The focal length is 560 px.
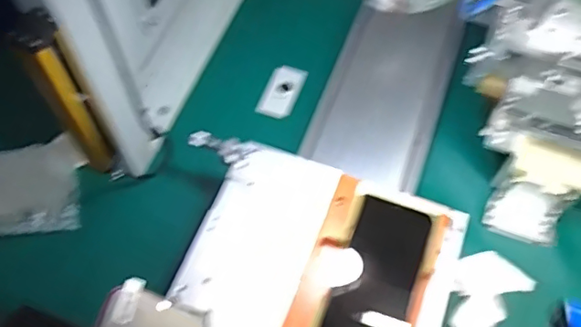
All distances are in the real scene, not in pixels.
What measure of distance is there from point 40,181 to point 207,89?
0.24m

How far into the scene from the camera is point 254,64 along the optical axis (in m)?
0.76

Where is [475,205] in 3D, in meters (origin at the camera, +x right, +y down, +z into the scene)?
(0.219, 0.050, 0.662)

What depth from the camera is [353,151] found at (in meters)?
0.63

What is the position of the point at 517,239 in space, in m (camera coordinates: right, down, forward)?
(0.266, 0.089, 0.656)

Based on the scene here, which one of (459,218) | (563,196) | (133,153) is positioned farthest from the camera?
(133,153)

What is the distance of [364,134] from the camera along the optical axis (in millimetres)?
643

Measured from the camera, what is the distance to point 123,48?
0.59 metres

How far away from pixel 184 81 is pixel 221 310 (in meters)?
0.35

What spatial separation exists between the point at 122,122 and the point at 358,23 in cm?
31.6

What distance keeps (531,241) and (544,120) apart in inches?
7.14

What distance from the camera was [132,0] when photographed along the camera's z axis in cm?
59.2

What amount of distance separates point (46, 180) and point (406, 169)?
0.43m

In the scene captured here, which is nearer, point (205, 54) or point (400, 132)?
point (400, 132)

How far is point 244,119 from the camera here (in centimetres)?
72.6

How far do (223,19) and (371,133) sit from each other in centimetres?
30.5

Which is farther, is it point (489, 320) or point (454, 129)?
point (454, 129)

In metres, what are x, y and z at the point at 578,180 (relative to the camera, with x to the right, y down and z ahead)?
(0.303, 0.018, 0.588)

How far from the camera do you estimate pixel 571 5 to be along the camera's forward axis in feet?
1.58

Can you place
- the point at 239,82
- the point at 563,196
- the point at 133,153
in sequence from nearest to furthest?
the point at 563,196 < the point at 133,153 < the point at 239,82

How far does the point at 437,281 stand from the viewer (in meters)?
0.52

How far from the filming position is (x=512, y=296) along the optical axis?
621 millimetres

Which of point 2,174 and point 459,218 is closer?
point 459,218
